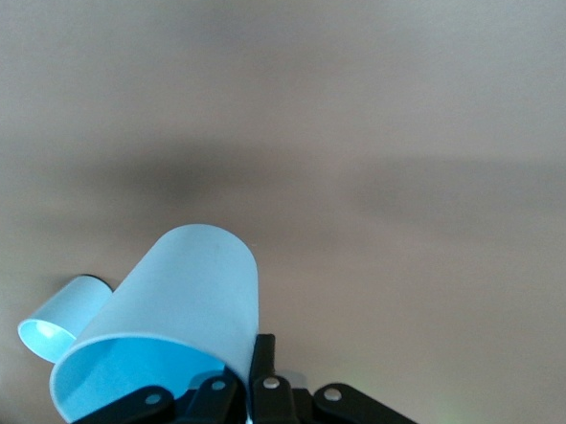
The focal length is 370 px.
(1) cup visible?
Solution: Yes.
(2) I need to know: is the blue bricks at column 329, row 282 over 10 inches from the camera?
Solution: No blue bricks in this image.
